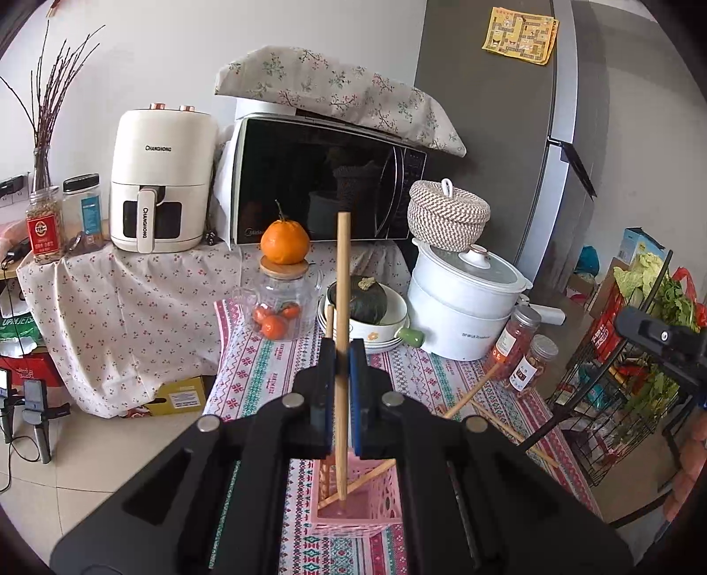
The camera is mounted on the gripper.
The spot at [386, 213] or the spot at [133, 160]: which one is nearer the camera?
The spot at [133, 160]

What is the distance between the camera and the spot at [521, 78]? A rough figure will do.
About 18 inches

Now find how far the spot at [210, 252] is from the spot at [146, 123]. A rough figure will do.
About 12 inches

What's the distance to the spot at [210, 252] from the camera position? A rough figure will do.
About 20 inches

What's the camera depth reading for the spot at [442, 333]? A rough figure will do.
About 18 inches

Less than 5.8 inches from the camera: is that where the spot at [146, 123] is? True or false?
False

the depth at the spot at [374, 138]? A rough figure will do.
About 20 inches

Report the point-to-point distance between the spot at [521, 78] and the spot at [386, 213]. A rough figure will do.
About 22 inches

